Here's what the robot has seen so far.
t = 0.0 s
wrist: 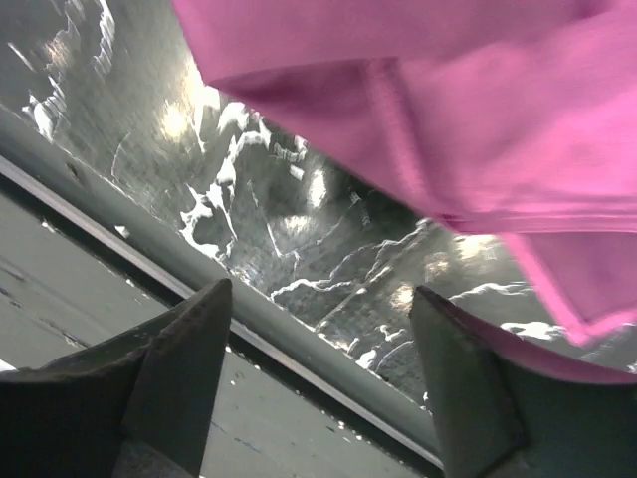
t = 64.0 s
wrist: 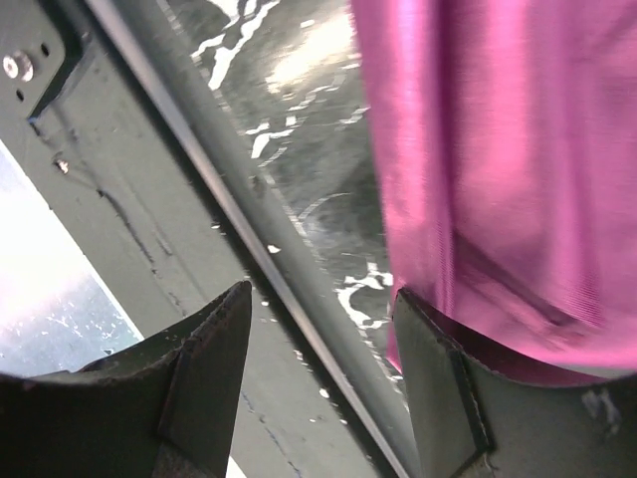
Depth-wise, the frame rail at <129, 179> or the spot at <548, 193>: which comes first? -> spot at <548, 193>
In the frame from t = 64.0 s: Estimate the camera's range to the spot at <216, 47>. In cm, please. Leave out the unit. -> 16.2
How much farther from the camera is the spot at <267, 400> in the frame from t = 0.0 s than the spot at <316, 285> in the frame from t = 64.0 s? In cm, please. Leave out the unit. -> 3.9
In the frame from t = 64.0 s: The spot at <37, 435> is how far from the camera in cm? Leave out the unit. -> 4.5
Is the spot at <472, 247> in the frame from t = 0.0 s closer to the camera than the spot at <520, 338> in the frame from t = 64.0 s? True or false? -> False.
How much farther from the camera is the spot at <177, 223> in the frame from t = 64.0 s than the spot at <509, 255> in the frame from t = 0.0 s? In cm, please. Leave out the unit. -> 4.5
